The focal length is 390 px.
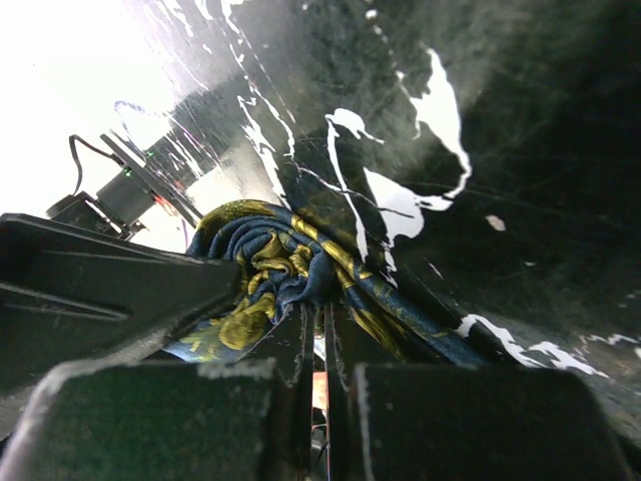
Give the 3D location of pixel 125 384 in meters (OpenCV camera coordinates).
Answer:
(-0.017, 0.012, 0.033)

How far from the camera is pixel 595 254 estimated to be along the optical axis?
0.047 meters

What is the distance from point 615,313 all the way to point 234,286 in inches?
3.92

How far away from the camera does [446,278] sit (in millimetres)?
84

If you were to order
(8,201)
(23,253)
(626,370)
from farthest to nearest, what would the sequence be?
1. (8,201)
2. (23,253)
3. (626,370)

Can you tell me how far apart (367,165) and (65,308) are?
107 mm

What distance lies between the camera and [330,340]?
9.4 centimetres

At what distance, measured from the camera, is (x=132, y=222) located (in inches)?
21.69

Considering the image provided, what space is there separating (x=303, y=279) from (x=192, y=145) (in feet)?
0.290

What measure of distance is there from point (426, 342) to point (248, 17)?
87mm

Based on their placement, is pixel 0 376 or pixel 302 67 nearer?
pixel 302 67

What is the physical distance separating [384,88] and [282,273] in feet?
0.293

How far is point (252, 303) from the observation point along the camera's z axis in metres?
0.133

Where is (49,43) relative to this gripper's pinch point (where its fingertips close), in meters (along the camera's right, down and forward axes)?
(-0.188, -0.158, 0.118)

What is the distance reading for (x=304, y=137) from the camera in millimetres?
83

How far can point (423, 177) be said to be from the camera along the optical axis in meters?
0.062

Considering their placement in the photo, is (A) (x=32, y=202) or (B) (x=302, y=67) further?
(A) (x=32, y=202)

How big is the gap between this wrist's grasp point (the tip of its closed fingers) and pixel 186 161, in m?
0.123

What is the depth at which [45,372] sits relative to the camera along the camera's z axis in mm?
112

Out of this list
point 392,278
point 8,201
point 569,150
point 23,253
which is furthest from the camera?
point 8,201

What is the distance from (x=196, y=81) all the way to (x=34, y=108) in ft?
2.419

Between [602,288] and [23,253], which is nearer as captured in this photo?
[602,288]

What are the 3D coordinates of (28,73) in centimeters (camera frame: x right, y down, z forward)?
(-47.3, -27.3, 62.0)

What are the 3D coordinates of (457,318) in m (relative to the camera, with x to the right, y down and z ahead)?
(0.033, 0.018, 0.097)

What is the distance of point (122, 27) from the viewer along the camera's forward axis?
0.118 m

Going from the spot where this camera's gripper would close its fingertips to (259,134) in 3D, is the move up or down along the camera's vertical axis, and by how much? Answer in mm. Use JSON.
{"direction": "up", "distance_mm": 48}

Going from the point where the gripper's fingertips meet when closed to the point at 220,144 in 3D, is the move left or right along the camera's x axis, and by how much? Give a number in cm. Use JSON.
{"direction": "left", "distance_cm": 3.5}
